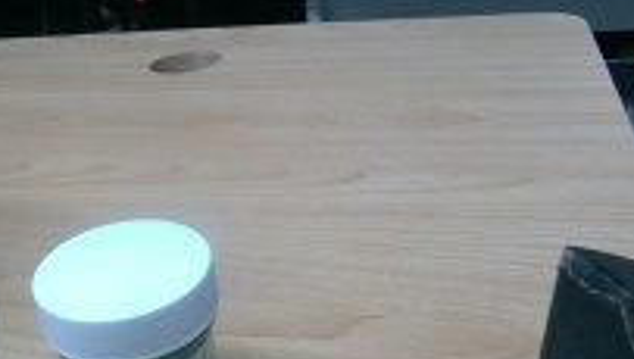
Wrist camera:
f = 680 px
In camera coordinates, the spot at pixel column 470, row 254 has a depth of 24.3 cm.
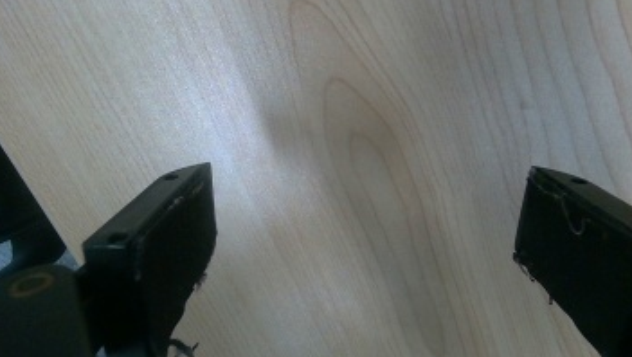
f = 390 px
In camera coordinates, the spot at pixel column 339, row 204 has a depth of 15.3 cm.
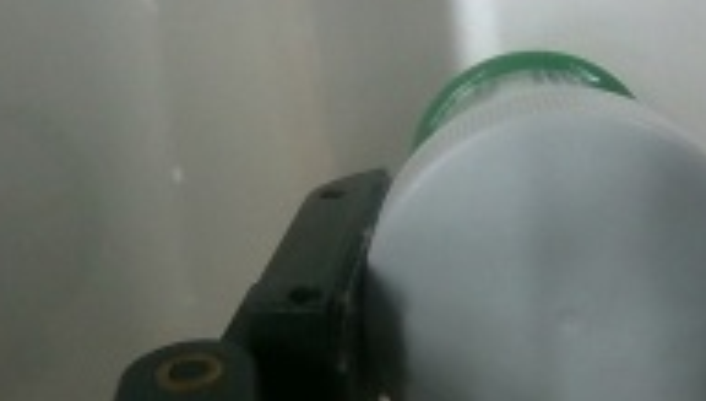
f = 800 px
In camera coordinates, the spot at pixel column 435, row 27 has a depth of 17.2 cm.
